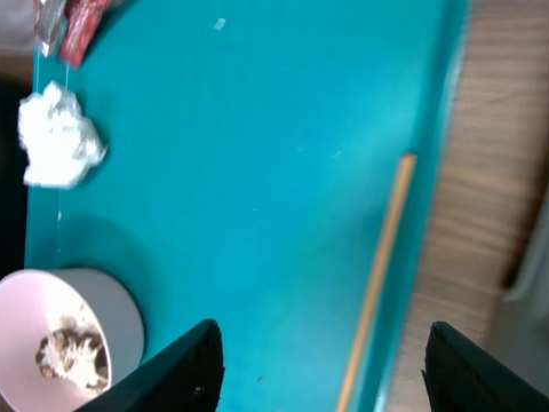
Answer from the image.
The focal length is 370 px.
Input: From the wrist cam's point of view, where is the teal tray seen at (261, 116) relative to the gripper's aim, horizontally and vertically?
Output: 0.042 m to the left, 0.022 m up
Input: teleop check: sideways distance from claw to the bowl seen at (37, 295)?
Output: 0.223 m to the left
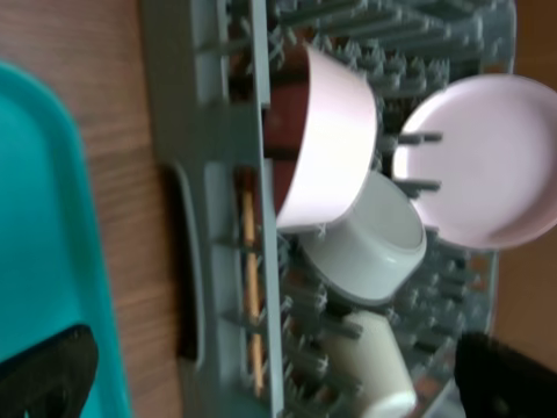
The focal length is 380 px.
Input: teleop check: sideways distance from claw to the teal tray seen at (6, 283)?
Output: 0.149 m to the left
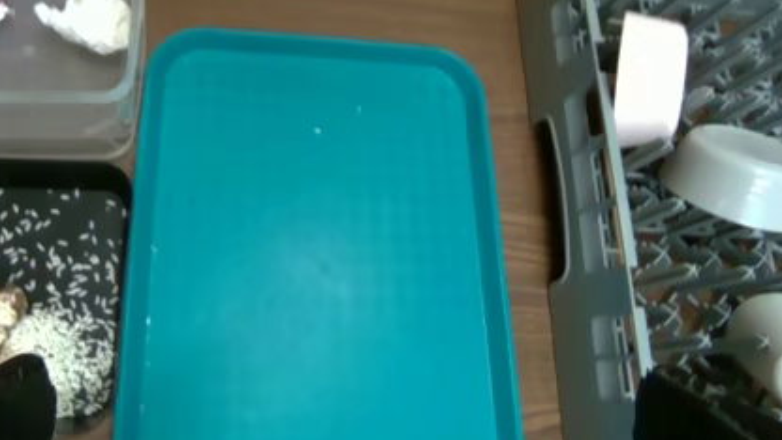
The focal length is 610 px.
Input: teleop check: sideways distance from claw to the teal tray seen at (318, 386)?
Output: 0.022 m to the left
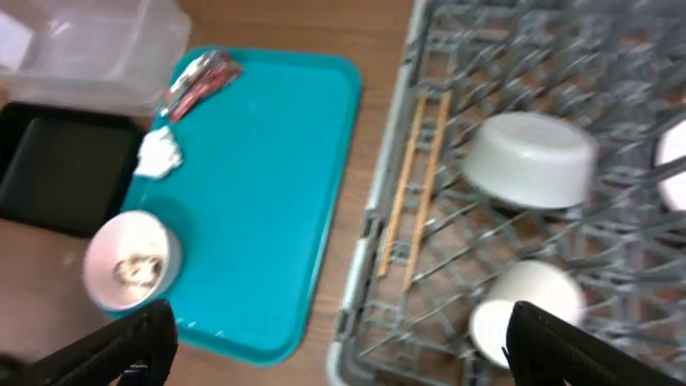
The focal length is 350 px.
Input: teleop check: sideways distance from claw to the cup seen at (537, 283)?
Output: 0.171 m to the right
